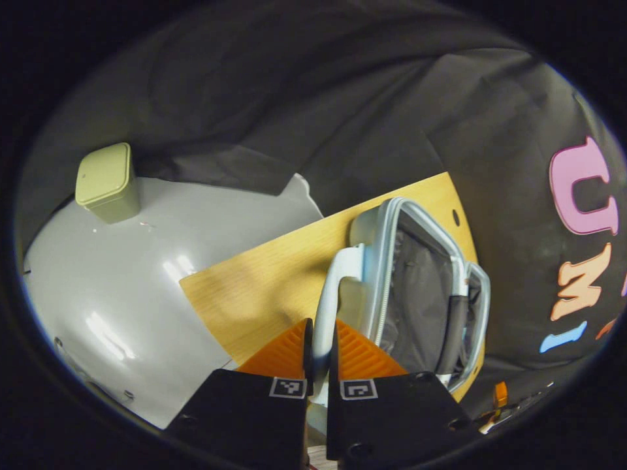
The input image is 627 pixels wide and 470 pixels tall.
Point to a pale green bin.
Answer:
(104,173)

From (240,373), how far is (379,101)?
796 mm

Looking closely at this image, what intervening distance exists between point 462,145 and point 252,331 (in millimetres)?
763

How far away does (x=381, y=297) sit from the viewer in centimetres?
14.8

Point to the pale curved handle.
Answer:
(335,286)

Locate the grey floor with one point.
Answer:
(123, 262)

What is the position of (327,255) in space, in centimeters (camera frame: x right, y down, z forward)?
(1.4, 2.4, 21.5)

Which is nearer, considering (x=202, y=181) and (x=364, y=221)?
(x=364, y=221)

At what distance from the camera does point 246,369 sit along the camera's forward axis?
0.247 ft

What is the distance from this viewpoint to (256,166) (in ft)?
2.584

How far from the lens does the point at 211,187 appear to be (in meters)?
0.835

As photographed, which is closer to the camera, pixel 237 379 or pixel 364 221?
pixel 237 379

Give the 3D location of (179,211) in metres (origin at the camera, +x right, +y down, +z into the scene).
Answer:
(-0.561, -0.112, 0.744)

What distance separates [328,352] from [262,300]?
3.34 inches

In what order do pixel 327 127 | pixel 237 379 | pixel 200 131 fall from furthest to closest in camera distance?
pixel 327 127 → pixel 200 131 → pixel 237 379

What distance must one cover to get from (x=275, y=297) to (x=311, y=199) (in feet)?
3.145

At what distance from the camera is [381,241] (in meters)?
0.166

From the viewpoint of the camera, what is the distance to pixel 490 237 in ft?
1.771

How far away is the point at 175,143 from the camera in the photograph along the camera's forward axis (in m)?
0.495

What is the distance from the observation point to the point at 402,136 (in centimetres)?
62.1

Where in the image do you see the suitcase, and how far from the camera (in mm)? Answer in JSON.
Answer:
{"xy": [388, 249], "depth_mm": 162}
